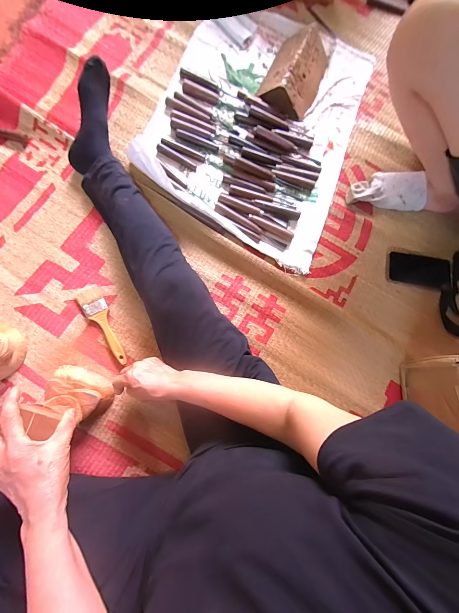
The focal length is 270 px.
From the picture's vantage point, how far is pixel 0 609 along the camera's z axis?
383 millimetres

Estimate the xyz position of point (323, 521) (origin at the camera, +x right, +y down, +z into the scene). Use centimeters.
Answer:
(6.2, 14.1, 17.8)

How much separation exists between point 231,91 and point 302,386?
0.723 m

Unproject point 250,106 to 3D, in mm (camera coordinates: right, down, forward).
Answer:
(52, -485, 659)

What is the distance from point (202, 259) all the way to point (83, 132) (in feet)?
1.141

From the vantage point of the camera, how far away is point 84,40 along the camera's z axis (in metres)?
0.654

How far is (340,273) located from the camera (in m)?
0.642

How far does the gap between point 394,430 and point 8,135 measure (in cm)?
86.9

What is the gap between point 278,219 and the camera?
641 millimetres

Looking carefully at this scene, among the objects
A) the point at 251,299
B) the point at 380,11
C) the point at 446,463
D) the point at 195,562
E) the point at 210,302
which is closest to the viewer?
the point at 446,463

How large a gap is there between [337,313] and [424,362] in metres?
0.195

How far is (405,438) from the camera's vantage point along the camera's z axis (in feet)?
0.701

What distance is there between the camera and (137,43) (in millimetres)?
673

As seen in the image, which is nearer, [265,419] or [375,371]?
[265,419]

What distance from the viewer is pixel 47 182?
600mm

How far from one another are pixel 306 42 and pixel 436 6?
354 millimetres

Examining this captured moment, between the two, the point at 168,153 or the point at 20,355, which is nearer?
the point at 20,355

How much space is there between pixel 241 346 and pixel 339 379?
263 mm

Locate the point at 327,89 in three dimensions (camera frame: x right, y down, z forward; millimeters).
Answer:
(254, -558, 701)

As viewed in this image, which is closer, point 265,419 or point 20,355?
point 265,419

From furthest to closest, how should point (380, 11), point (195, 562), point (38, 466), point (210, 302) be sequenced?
point (380, 11), point (210, 302), point (38, 466), point (195, 562)

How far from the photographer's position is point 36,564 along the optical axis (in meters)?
0.293

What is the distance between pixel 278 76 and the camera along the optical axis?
2.124 feet
